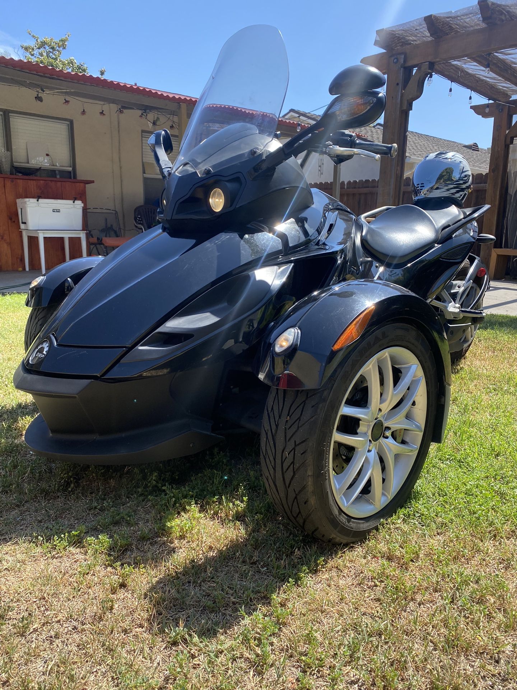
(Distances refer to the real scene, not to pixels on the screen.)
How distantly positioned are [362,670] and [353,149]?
6.38ft

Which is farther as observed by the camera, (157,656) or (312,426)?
(312,426)

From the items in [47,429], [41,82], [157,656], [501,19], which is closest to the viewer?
[157,656]

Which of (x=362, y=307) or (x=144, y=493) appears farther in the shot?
(x=144, y=493)

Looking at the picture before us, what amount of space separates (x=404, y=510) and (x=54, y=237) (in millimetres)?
9487

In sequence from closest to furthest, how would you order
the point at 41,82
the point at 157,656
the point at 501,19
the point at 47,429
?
1. the point at 157,656
2. the point at 47,429
3. the point at 501,19
4. the point at 41,82

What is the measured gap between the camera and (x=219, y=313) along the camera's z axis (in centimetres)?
188

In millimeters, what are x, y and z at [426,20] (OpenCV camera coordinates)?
(2265, -4372, 7074)

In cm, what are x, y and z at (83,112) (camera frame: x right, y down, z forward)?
(-368, -489, 1105)

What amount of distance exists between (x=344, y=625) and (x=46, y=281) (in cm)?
216

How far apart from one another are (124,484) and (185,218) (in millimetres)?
1128

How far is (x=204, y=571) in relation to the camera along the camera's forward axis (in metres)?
1.70

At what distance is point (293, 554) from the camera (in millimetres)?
1795

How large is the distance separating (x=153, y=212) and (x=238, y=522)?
10729 mm

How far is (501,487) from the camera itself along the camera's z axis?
7.31ft

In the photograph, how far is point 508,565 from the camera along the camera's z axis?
1.76 meters

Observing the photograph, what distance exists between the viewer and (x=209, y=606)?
1.54m

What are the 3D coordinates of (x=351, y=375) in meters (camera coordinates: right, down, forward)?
(0.31, 0.10, 1.75)

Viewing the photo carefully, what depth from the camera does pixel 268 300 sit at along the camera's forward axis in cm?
197

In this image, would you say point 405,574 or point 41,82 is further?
point 41,82

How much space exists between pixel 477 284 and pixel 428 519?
2530mm

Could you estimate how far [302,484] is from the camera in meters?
1.64

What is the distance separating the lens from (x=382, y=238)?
2.65 metres
